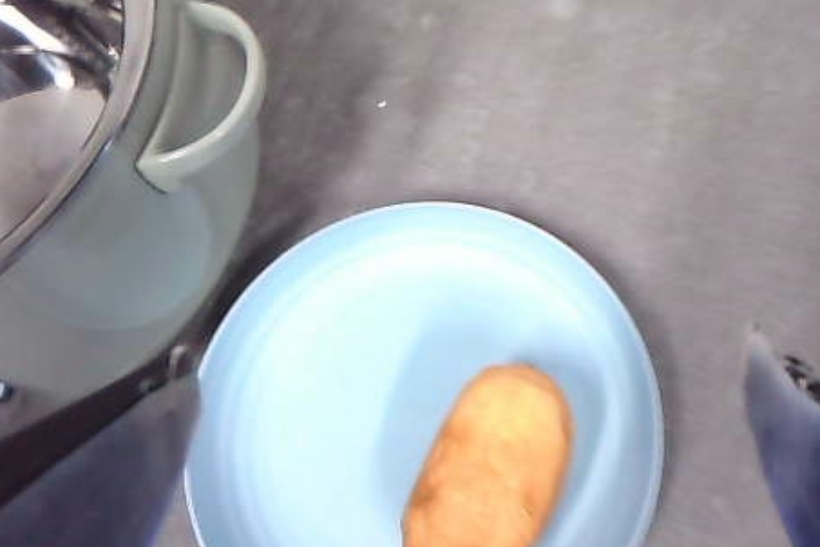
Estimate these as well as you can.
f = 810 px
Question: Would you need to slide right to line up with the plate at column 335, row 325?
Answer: no

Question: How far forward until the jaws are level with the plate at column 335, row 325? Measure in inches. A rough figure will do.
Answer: 9 in

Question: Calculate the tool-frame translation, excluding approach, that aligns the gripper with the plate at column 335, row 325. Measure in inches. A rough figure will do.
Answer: 3 in left / 4 in down

